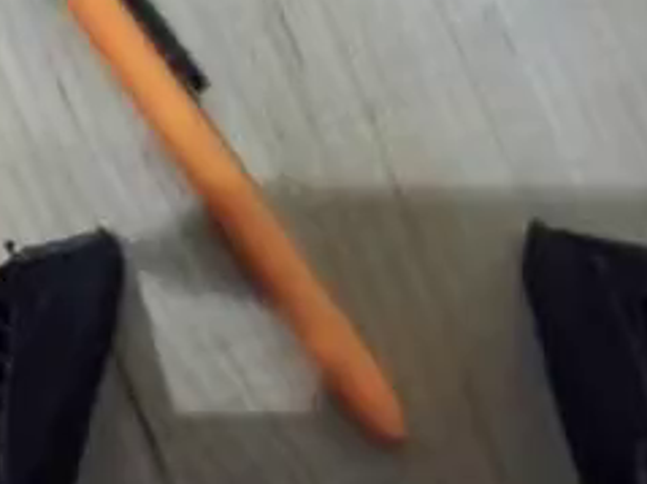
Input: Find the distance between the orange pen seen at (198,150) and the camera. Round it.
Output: 20 centimetres
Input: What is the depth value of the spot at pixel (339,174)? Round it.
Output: 21 centimetres
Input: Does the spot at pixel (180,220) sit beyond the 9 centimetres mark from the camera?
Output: yes
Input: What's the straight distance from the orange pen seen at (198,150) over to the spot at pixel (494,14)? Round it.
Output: 7 centimetres
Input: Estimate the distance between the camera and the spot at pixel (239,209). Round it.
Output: 20 centimetres
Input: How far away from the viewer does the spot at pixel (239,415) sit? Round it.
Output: 21 centimetres
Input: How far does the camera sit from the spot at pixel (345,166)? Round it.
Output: 21 centimetres
